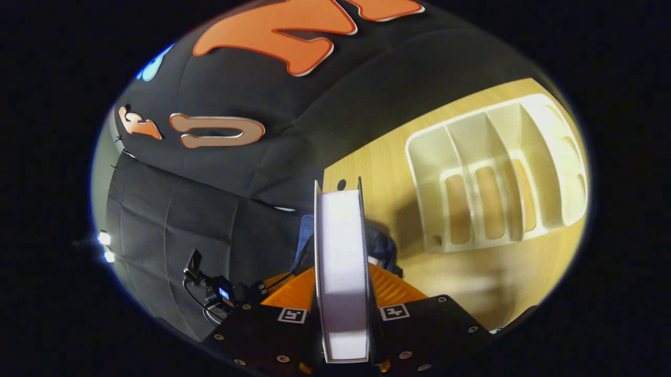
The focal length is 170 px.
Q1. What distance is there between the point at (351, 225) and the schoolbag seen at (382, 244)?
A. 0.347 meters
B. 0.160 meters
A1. A. 0.347 meters

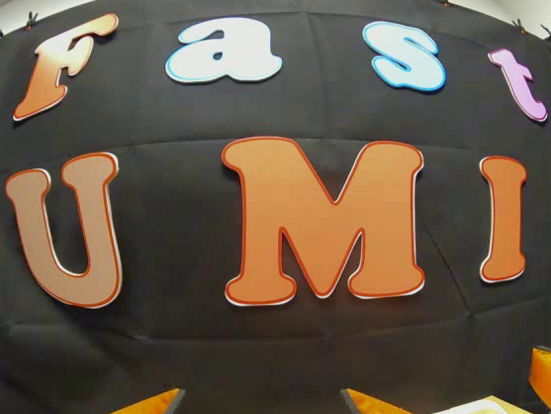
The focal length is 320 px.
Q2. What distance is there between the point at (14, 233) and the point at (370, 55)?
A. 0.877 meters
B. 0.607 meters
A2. A. 0.877 meters

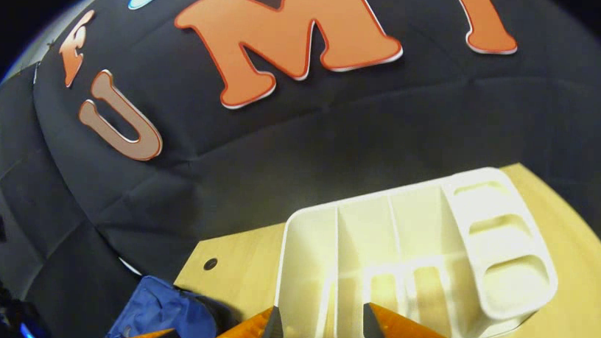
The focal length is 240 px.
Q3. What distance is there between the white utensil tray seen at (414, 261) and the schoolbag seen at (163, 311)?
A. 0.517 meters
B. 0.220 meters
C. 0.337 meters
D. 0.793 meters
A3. A. 0.517 meters

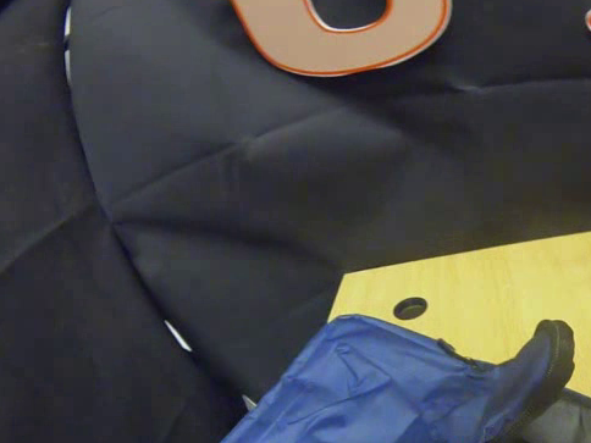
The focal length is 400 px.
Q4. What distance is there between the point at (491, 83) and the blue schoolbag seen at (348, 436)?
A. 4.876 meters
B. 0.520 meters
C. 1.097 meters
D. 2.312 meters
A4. B. 0.520 meters

